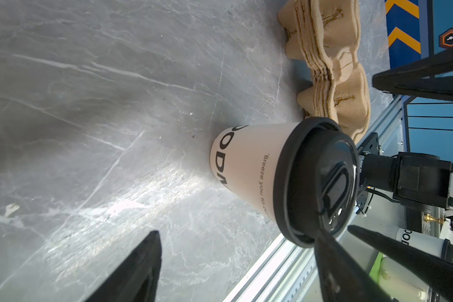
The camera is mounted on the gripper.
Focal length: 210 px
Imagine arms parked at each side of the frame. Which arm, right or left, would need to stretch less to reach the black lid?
right
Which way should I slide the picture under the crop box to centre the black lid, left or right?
left
